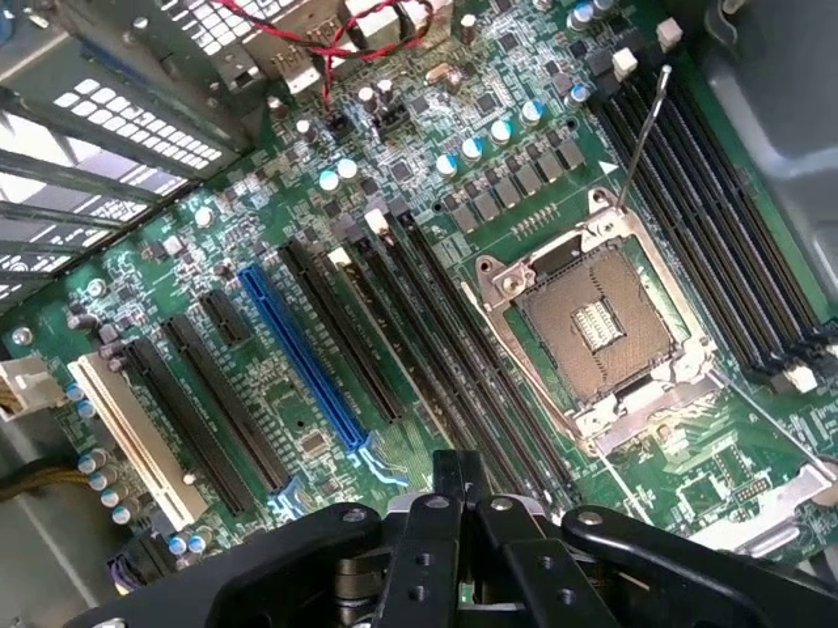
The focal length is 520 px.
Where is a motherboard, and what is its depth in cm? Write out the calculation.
Pixel: (423, 274)
Edge pixels: (49, 286), (814, 279)
Apparent span = sqrt((814 - 49)^2 + (286 - 279)^2) = 765 px
True span: about 33.7 cm
Depth = focal length * true span / apparent span = 520 * 33.7 / 765 = 22.9 cm
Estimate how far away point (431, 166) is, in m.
0.22
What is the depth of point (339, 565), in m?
0.10
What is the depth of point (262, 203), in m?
0.22
